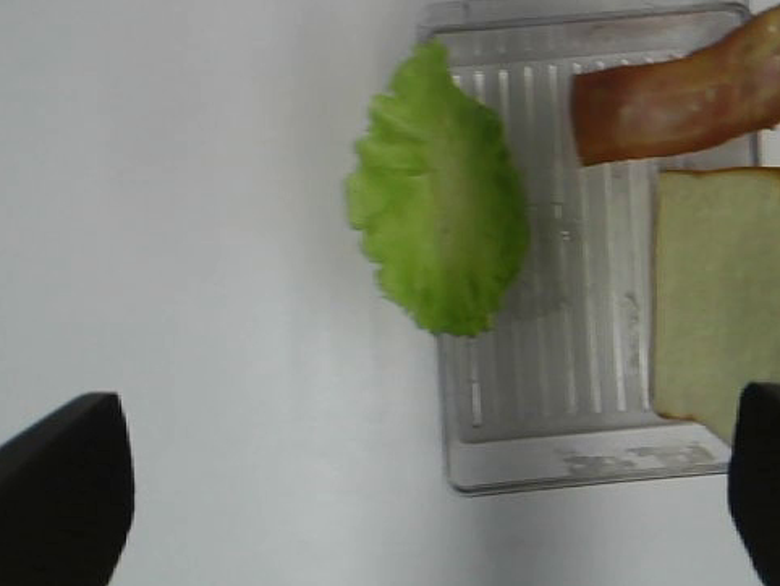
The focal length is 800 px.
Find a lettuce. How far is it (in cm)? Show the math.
Position in the image: (436, 193)
Edges: (393, 75), (478, 332)
Size in the image = sqrt((478 - 393)^2 + (332 - 75)^2) = 271 px
True size ≈ 10.8 cm
Distance from the camera = focal length * true size / size in the image = 800 * 10.8 / 271 = 31.9 cm
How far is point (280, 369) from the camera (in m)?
0.361
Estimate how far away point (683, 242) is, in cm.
33.8
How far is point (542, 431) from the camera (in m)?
0.365
